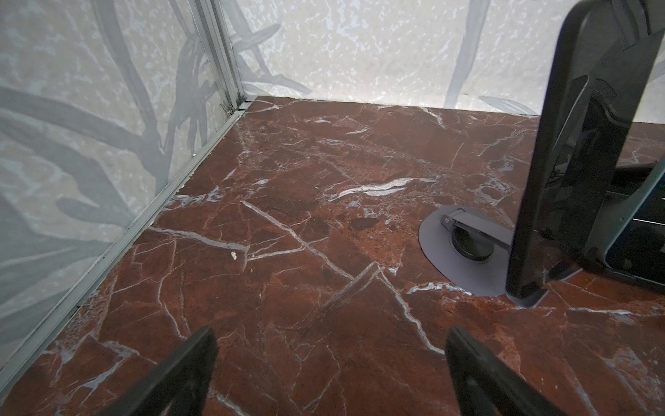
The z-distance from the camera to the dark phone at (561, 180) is 11.9 cm.
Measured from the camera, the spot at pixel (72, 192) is 23.4 cm away.
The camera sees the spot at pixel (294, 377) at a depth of 14.5 cm.
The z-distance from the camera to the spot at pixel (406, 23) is 33.9 cm.
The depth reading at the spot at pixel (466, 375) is 8.2 cm.
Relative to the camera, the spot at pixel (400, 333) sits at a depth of 16.1 cm.
